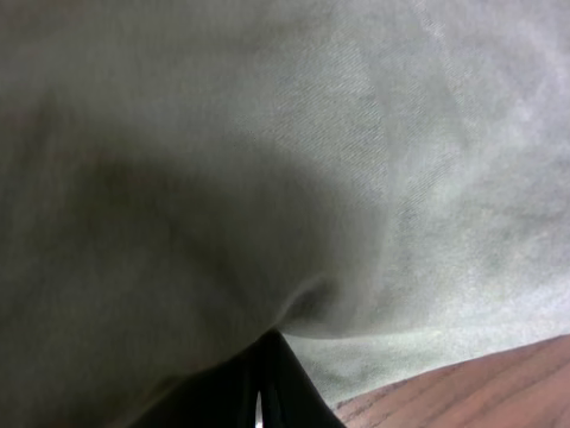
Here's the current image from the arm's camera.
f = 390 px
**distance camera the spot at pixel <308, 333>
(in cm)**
11.5 cm

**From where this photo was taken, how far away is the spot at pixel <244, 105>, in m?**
0.111 m

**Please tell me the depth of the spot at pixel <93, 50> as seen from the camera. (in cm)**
10.1 cm

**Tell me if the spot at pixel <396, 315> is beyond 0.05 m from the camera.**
Yes

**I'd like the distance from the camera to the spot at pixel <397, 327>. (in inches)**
4.9 in

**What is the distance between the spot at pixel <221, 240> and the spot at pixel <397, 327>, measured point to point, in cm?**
6.2 cm

